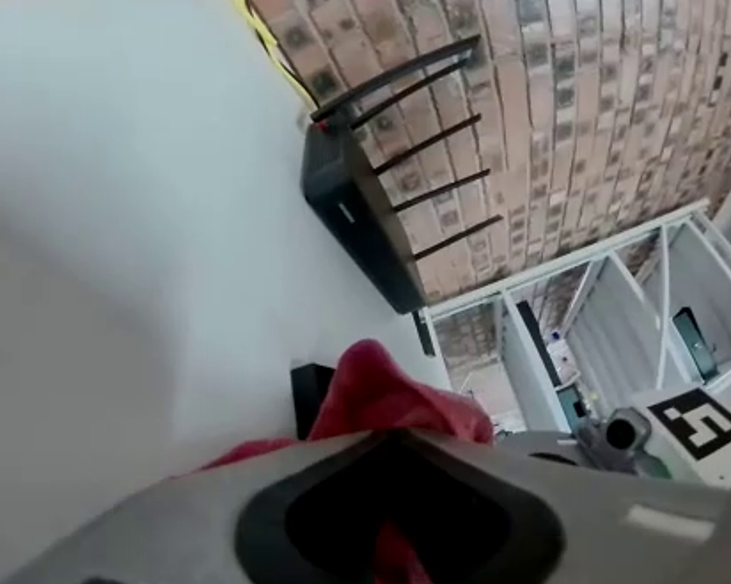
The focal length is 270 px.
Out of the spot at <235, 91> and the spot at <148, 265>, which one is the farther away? the spot at <235, 91>
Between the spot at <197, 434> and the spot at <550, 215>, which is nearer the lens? the spot at <197, 434>
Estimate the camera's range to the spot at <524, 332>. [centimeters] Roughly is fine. 74 cm
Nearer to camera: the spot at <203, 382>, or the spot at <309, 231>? the spot at <203, 382>
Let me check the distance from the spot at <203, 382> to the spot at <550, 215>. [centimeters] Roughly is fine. 87 cm
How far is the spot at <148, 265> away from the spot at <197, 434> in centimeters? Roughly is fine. 6 cm
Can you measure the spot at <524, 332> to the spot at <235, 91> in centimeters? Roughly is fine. 87 cm
